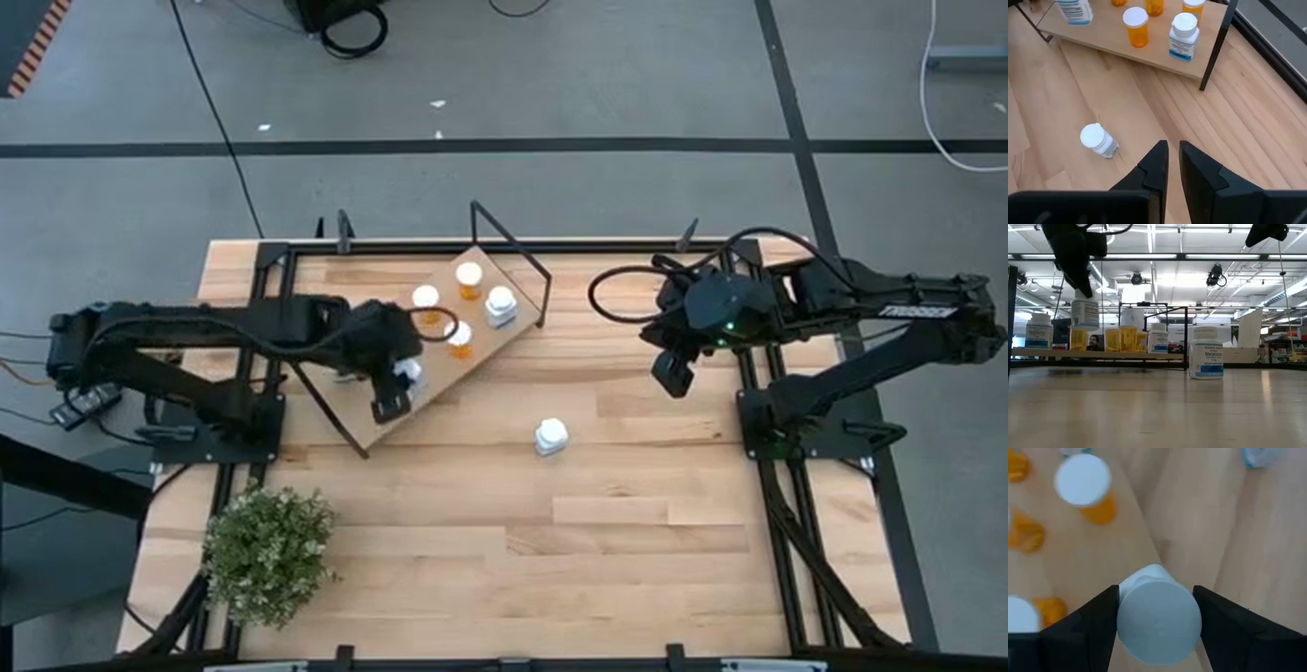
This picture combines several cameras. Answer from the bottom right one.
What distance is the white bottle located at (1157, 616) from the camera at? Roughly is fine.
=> Somewhere near 0.09 meters.
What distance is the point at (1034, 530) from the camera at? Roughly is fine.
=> Somewhere near 0.20 meters.
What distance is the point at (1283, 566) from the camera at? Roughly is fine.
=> Somewhere near 0.27 meters.
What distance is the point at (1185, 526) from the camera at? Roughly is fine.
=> Somewhere near 0.27 meters.
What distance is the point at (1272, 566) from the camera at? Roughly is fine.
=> Somewhere near 0.27 meters.
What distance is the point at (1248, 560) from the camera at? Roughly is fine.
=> Somewhere near 0.27 meters.
